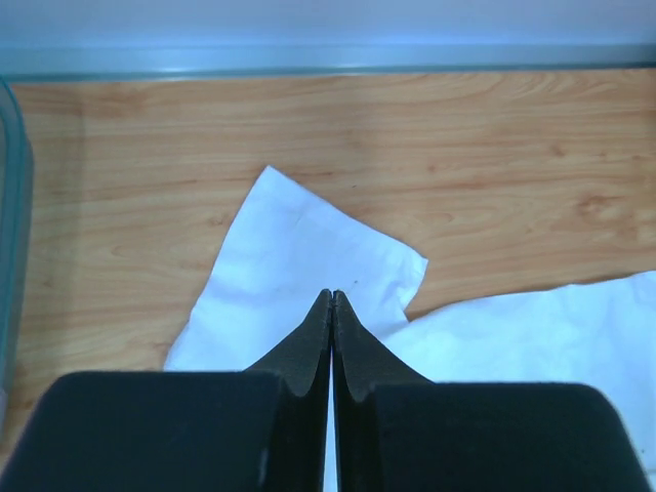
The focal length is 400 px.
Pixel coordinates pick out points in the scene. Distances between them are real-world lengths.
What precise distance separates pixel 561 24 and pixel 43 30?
1.525ft

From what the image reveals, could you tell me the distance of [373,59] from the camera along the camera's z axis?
1.298ft

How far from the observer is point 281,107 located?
1.227 ft

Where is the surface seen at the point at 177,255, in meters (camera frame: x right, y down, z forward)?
(-0.139, 0.006, 0.352)

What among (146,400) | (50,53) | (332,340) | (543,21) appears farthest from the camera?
(543,21)

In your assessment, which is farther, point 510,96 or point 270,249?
point 510,96

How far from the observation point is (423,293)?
1.292 ft

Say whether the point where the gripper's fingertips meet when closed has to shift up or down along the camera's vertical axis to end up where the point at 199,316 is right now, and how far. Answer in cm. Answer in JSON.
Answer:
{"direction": "down", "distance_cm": 3.9}

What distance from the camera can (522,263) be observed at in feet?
1.362

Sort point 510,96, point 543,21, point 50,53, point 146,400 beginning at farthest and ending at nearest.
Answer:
point 510,96 → point 543,21 → point 50,53 → point 146,400

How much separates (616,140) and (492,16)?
0.209 meters

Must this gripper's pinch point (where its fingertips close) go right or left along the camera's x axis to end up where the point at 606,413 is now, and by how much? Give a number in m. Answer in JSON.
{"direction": "right", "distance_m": 0.023}

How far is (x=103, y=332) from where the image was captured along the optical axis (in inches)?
13.32

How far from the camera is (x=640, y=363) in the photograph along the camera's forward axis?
43.6 centimetres

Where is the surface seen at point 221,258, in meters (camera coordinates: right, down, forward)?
(-0.101, 0.009, 0.358)

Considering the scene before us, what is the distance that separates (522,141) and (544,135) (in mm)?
29

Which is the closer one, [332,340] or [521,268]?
[332,340]

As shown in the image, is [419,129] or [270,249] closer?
[270,249]

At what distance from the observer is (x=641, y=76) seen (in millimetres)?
454

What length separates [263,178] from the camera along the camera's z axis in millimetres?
368

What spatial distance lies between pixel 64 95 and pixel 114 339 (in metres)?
0.214

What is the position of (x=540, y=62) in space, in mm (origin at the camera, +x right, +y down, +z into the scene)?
(224, -203, 430)

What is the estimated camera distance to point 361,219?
0.385m

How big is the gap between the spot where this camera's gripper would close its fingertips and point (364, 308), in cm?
23.6

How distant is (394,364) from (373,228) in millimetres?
307

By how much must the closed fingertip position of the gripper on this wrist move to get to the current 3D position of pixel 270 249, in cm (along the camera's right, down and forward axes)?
(-5.8, -2.0, 21.8)

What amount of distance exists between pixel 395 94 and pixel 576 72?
21.6 centimetres
